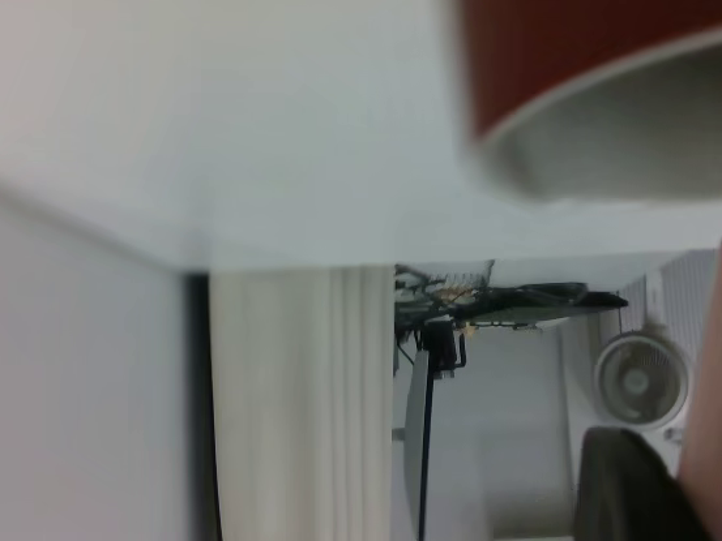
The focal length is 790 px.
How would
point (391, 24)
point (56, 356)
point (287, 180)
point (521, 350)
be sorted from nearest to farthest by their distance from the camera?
point (391, 24)
point (287, 180)
point (56, 356)
point (521, 350)

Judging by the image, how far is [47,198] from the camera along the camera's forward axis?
0.47 metres

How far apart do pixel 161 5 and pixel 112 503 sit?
42.3 centimetres

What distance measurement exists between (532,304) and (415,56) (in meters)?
1.60

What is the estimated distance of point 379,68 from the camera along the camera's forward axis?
0.956ft

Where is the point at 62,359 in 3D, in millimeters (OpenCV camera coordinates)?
(-186, 55, 497)

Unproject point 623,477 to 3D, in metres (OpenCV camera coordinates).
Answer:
(0.035, 0.027, 0.106)

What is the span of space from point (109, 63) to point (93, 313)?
288 mm

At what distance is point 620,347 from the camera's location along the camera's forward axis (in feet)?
8.89

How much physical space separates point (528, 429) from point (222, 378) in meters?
2.84

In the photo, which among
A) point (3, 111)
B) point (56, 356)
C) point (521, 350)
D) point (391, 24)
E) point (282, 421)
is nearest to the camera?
point (391, 24)

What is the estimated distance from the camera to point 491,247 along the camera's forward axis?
2.121 ft

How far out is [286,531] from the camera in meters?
0.74

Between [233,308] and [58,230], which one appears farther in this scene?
[233,308]

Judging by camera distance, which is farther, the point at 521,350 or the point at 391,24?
the point at 521,350

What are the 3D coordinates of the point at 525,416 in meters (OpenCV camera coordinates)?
(0.699, 0.623, 3.391)

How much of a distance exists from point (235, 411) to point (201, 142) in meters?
0.41

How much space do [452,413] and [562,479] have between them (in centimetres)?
53.4

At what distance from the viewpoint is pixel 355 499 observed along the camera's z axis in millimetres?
785

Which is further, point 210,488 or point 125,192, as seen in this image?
point 210,488

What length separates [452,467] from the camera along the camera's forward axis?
3444 mm

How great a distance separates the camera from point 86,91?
1.020 feet

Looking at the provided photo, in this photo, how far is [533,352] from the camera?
11.057ft
